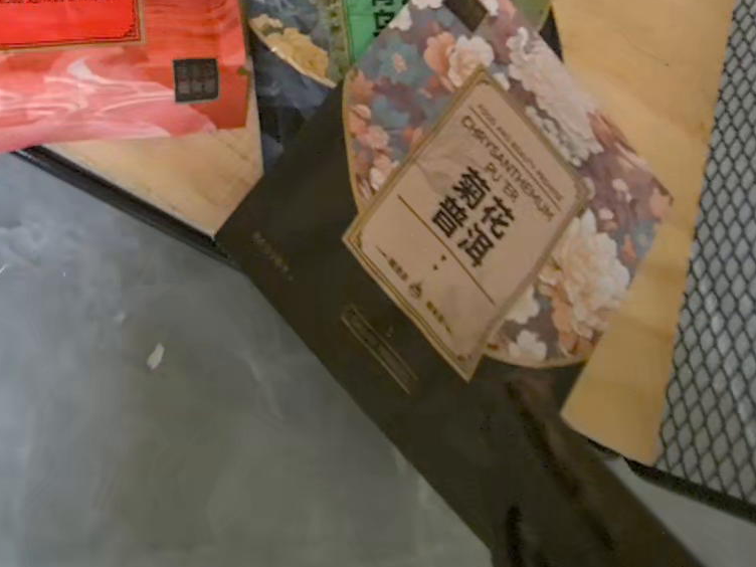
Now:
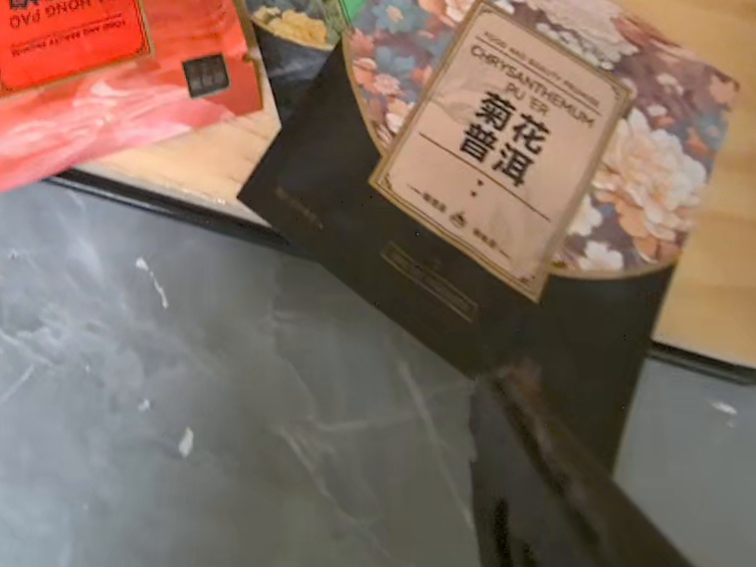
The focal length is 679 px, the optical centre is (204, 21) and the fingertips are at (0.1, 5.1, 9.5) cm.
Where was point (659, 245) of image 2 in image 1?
[577, 341]
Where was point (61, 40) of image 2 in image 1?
[41, 0]
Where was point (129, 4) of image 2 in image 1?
out of view
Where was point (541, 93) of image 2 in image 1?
[515, 179]
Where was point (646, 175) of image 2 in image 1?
[583, 274]
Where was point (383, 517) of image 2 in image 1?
[323, 443]
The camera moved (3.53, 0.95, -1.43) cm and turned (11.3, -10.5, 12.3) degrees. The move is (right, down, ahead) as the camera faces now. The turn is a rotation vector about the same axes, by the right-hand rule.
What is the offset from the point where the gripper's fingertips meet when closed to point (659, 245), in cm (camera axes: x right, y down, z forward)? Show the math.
Match in image 1: (577, 341)
Lens distortion: small
Corrected for the turn = (577, 341) rotated by (-11.3, 10.5, -12.3) degrees = (920, 458)
Shift in x = 920 - 659 = 261 px
Pixels from centre = 920 - 204 = 716 px
Depth = (focal length · move right - pixels from centre · move ahead) / shift = (679 · 3.53 - 716 · (-1.43)) / 261 = (2396.87 - (-1023.88)) / 261 = 3420.75 / 261 = 13.1 cm
Right of the camera ≈ 8.8 cm
Down from the camera ≈ 4.0 cm
Offset = (right, down, depth) - fingertips = (8.8, 4.0, 13.1) - (0.1, 5.1, 9.5) = (8.7, -1.1, 3.6) cm
Between the fingers? no
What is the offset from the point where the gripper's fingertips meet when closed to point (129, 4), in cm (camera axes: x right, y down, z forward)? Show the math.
Match in image 1: out of view, so can't triangulate
Depth by eye ≈ 16.7 cm
Right of the camera = (x - centre x) · depth / focal length = (129 - 204) · 16.7 / 679 = -1.8 cm
Down from the camera = (y - centre y) · depth / focal length = (4 - 21) · 16.7 / 679 = -0.4 cm
Offset = (right, down, depth) - fingertips = (-1.8, -0.4, 16.7) - (0.1, 5.1, 9.5) = (-1.9, -5.5, 7.2) cm
Between the fingers? no
